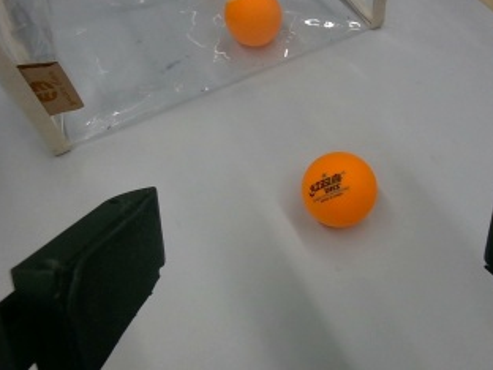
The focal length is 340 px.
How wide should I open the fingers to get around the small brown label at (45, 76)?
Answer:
Somewhere near 0.7 inches.
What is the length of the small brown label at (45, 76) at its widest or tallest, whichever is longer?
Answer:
My estimate is 1.1 inches.
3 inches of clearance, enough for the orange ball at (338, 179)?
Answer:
yes
